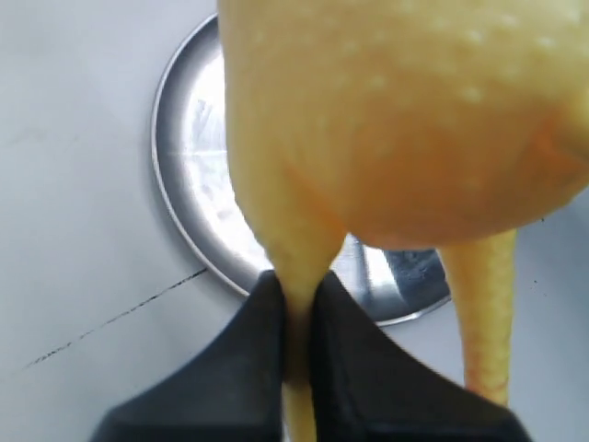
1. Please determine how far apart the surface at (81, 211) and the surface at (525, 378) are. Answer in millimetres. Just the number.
309
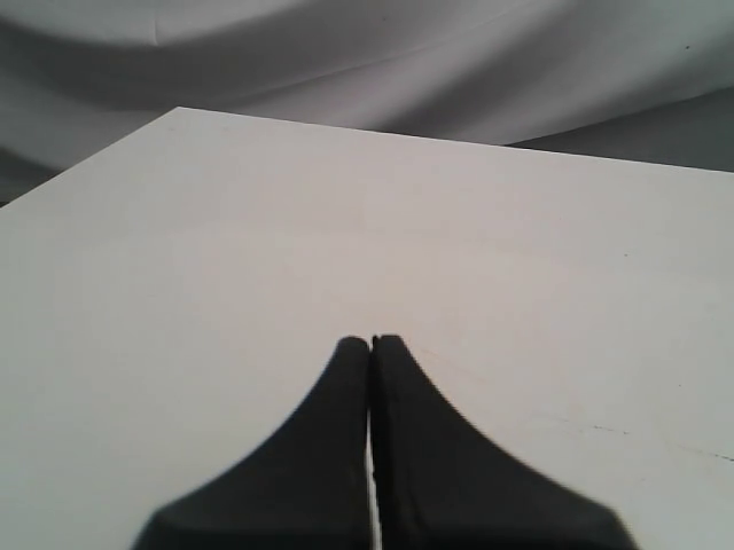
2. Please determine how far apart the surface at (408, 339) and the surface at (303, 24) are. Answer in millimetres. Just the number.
674
